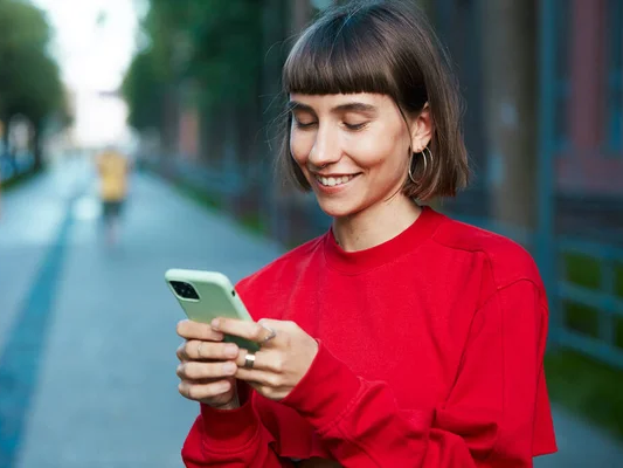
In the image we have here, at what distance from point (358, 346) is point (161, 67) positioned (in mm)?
42211

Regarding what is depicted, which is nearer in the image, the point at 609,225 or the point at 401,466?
the point at 401,466

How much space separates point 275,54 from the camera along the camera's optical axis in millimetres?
16309

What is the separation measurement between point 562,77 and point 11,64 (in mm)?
30701

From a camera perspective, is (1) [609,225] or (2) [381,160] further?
(1) [609,225]

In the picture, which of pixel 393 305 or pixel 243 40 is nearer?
pixel 393 305

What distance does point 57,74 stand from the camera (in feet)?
179

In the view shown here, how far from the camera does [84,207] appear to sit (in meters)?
30.6

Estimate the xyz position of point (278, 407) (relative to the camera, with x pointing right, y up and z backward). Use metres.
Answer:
(-0.06, -0.34, -2.01)

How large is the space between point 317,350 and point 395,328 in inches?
10.1

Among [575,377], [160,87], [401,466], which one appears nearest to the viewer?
[401,466]

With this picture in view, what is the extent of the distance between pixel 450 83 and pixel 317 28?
0.28m

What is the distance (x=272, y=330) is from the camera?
1.59 m

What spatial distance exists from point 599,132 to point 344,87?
1903 cm

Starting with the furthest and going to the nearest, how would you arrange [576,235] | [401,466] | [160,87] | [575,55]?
[160,87] → [575,55] → [576,235] → [401,466]

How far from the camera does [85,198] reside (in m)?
36.6

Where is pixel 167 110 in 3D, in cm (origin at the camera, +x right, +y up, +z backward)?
(-800, 686, -5726)

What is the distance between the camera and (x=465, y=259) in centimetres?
186

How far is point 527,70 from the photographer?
30.6 ft

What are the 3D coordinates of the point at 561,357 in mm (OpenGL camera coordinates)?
(1913, -943, -7895)

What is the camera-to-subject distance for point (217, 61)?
21.8 meters

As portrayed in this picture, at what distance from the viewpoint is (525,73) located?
30.6 ft

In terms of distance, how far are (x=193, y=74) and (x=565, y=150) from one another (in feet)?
27.1
